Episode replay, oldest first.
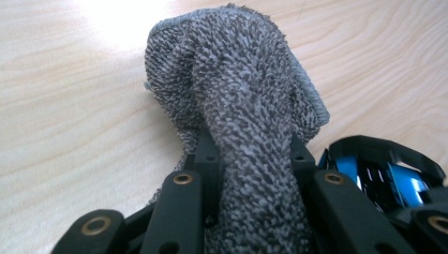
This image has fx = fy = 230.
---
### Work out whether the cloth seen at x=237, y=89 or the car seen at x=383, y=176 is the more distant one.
the car

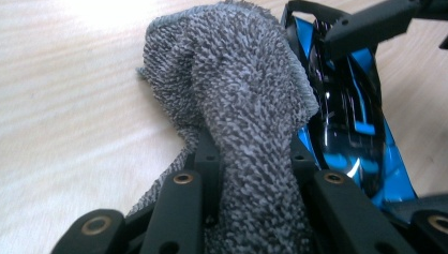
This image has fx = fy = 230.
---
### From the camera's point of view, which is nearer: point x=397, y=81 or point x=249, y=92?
point x=249, y=92

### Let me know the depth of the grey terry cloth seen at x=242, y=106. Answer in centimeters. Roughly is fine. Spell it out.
seven centimetres

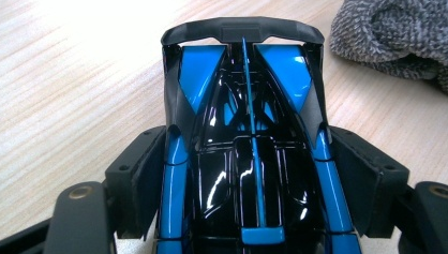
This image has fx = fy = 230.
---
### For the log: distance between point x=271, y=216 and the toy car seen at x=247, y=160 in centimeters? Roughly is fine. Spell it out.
two centimetres

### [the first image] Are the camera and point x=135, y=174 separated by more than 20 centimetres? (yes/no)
no

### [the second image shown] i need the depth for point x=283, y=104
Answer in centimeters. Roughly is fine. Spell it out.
seven centimetres

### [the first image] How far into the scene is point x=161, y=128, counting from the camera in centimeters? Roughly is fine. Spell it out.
thirteen centimetres

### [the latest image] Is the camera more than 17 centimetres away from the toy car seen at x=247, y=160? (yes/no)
no

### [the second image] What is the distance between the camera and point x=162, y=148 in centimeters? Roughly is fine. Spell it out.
eleven centimetres

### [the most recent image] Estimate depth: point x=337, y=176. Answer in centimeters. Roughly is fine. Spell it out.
seven centimetres

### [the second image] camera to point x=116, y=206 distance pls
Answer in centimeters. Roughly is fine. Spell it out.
ten centimetres

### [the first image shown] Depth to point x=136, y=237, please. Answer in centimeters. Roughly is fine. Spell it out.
six centimetres

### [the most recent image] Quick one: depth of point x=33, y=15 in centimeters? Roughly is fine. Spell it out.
fifteen centimetres

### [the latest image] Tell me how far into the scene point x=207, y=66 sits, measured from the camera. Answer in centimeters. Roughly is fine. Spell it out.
nine centimetres

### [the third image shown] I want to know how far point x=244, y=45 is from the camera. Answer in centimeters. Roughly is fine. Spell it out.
nine centimetres

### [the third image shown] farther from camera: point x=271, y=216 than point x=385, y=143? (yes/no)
no

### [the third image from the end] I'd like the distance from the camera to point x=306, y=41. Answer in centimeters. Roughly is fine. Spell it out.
twenty-one centimetres

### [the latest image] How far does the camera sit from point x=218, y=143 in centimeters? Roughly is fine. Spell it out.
eight centimetres

